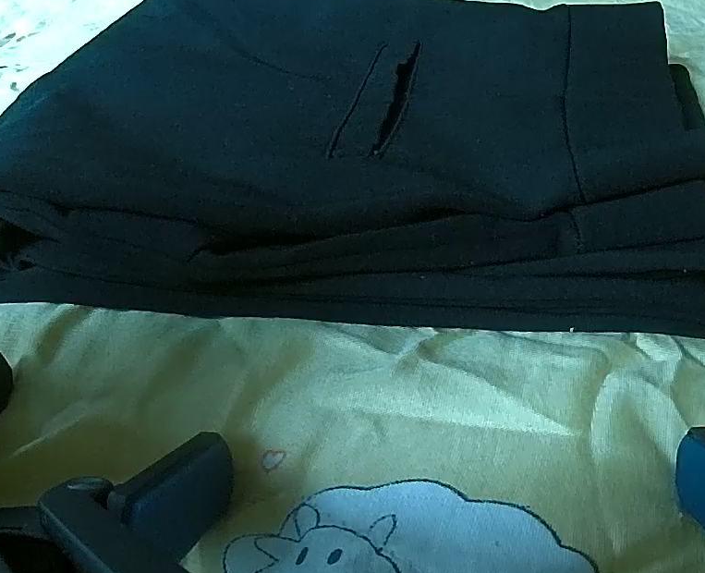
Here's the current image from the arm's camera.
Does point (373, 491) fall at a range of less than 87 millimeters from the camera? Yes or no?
No
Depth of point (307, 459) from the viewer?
It's about 148 millimeters away.
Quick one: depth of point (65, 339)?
The camera is 187 millimeters from point (65, 339).
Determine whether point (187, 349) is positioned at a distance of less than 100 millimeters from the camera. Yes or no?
No
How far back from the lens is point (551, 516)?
Depth: 129 millimeters.
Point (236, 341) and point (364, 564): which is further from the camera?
That would be point (236, 341).
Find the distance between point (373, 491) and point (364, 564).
Looks like 17 millimeters.
